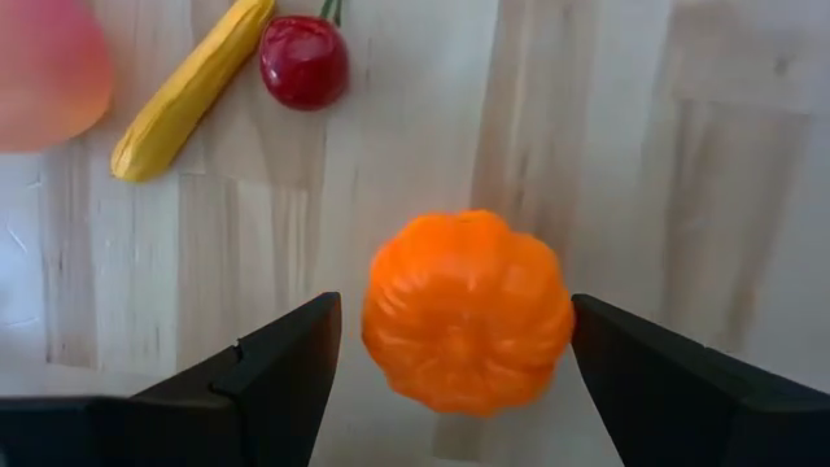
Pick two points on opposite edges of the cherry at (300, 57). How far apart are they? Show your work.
True size ~ 2.1 cm
Edge pixels: (260, 62), (346, 52)
Apparent size = sqrt((346 - 260)**2 + (62 - 52)**2) = 87 px
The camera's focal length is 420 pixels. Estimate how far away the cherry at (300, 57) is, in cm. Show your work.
Distance = focal length * true size / apparent size = 420 * 2.1 / 87 = 10.1 cm
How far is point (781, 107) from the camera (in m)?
0.115
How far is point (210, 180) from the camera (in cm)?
12.4
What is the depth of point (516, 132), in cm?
11.9
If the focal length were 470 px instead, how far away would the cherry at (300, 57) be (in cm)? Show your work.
Distance = focal length * true size / apparent size = 470 * 2.1 / 87 = 11.3 cm
